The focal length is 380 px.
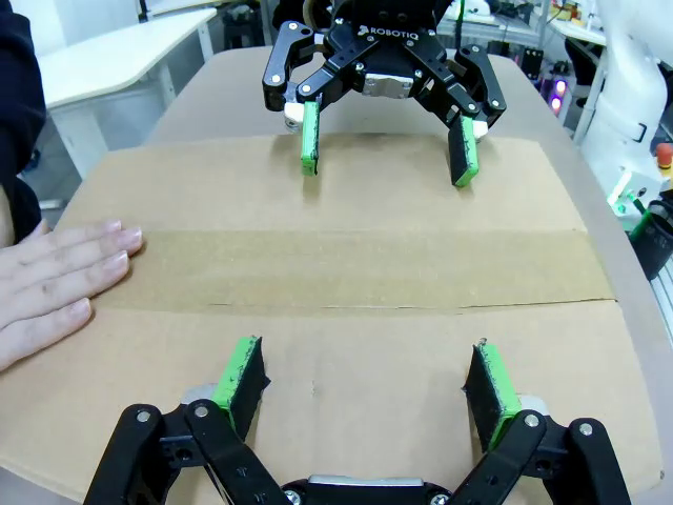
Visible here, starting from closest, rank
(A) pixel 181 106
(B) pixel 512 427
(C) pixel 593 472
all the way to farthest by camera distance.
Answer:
(C) pixel 593 472 → (B) pixel 512 427 → (A) pixel 181 106

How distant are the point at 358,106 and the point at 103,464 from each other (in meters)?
0.495

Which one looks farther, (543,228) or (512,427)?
(543,228)

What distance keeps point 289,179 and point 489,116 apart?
134mm

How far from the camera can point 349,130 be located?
0.448 metres

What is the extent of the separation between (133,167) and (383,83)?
0.184 metres

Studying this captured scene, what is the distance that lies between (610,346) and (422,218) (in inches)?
4.66

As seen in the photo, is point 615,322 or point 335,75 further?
point 335,75

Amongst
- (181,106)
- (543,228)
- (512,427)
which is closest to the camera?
(512,427)

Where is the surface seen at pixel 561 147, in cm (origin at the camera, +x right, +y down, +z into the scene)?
(29.6, -14.5, 42.9)

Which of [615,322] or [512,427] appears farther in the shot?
[615,322]

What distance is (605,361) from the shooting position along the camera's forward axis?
13.8 cm

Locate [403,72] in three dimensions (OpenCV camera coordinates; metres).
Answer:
(0.041, -0.116, 0.216)

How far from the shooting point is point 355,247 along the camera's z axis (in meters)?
0.190

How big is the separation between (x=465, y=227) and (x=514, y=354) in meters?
0.075

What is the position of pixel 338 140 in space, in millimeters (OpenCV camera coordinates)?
(1, -83, 260)

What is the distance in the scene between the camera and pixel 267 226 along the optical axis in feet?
0.663

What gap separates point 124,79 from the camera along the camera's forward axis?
2.240 feet

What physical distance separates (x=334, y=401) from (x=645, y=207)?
27.18 inches

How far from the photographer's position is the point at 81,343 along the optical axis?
0.520ft

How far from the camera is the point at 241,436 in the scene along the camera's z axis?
113mm

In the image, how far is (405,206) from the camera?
208 millimetres

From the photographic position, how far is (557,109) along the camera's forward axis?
1.696 meters
